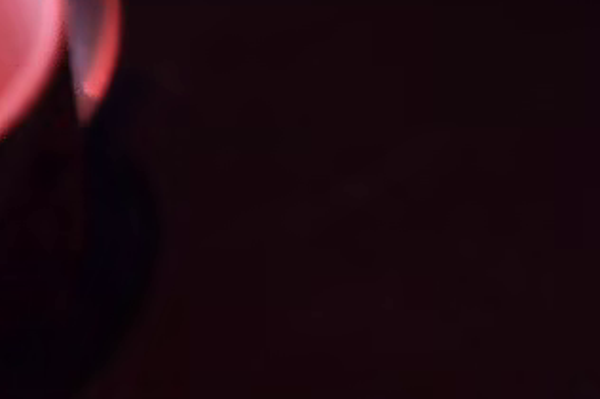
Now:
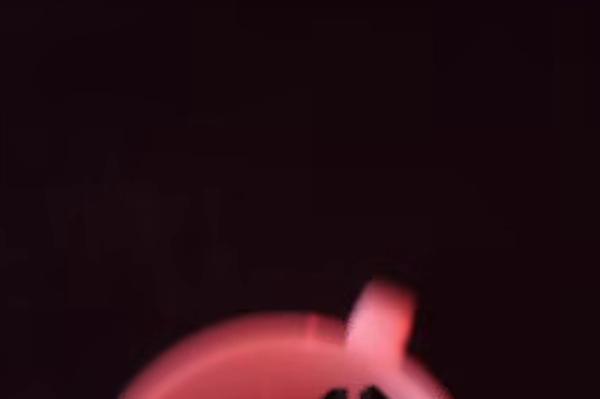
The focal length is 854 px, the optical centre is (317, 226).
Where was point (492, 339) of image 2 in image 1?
[289, 92]
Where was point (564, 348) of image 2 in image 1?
[379, 104]
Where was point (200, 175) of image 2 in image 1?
out of view
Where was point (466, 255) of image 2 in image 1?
[275, 14]
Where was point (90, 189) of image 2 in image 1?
out of view
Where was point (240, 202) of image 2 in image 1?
out of view
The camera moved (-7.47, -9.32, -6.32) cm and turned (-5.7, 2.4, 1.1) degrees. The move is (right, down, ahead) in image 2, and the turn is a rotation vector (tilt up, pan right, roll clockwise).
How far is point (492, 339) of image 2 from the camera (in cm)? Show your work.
In image 1: (289, 92)
Lens distortion: small
With the camera's turn undone = (289, 92) rotated by (5.7, -2.4, -1.1) degrees = (249, 4)
Parallax in y = 4 - 339 = -335 px
Pixels from centre = 4 - 226 = -222 px
Depth = (focal length * move down - pixels from centre * move ahead) / parallax = (854 * (-9.32) - (-222) * (-6.32)) / (-335) = (-7959.28 - 1403.04) / (-335) = -9362.32 / (-335) = 27.9 cm
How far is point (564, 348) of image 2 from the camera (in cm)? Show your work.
In image 1: (379, 104)
Lens distortion: small
With the camera's turn undone = (379, 104) rotated by (5.7, -2.4, -1.1) degrees = (341, 15)
Parallax in y = 15 - 348 = -333 px
Pixels from centre = 15 - 226 = -211 px
Depth = (focal length * move down - pixels from centre * move ahead) / parallax = (854 * (-9.32) - (-211) * (-6.32)) / (-333) = (-7959.28 - 1333.52) / (-333) = -9292.8 / (-333) = 27.9 cm
